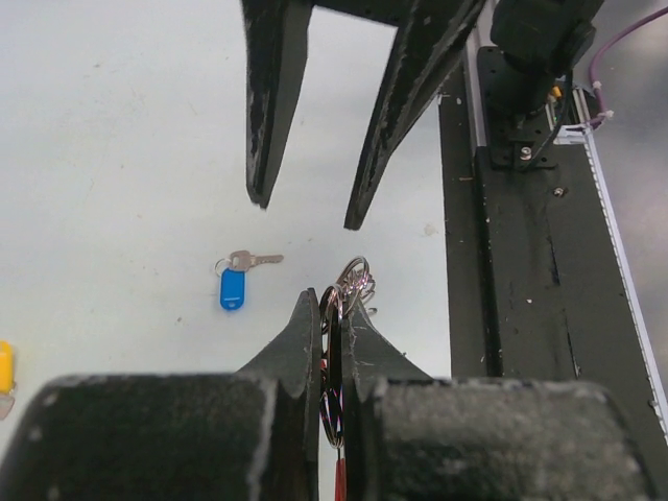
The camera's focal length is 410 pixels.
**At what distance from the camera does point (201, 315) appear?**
It's about 14.9 inches away.

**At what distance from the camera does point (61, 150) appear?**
It's about 19.1 inches away.

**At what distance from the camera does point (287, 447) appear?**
It's about 1.9 inches away.

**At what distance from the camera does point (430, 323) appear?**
It's about 14.5 inches away.

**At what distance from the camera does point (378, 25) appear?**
It's about 22.6 inches away.

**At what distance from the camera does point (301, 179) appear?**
It's about 17.7 inches away.

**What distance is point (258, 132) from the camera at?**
The depth is 4.3 inches.

